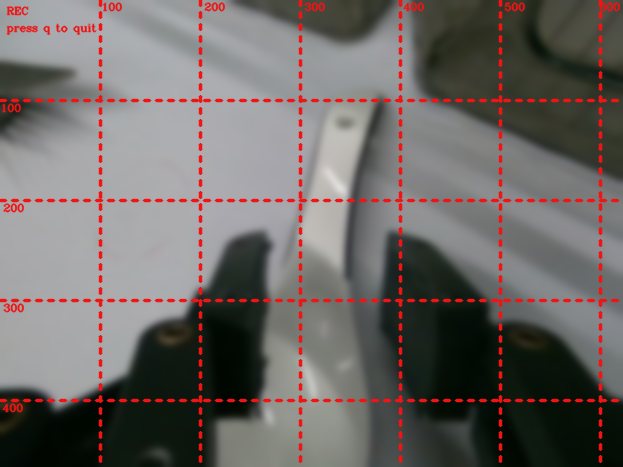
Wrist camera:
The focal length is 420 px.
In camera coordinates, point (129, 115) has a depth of 6.7 inches.
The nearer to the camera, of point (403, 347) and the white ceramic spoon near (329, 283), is point (403, 347).
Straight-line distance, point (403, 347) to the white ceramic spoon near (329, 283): 1.2 inches.
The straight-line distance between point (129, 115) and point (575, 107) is 6.0 inches.
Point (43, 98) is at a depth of 7.4 inches.
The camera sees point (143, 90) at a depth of 6.8 inches.
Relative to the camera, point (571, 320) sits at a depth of 4.0 inches.
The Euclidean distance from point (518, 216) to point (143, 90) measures 5.9 inches.
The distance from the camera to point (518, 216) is 4.5 inches.
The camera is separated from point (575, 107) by 4.1 inches.
